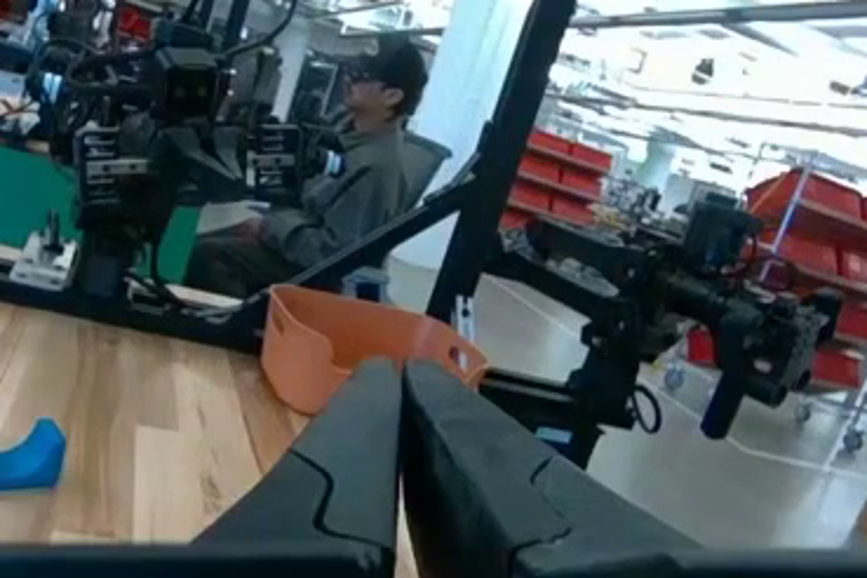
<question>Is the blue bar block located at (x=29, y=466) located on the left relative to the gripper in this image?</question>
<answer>yes</answer>
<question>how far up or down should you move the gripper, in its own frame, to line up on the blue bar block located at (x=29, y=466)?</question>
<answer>20.9 cm down</answer>
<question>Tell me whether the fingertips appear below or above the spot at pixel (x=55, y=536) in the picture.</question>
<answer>above</answer>
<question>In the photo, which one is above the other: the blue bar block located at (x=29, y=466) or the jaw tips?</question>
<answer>the jaw tips</answer>
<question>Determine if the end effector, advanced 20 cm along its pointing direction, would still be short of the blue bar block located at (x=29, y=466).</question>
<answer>yes</answer>
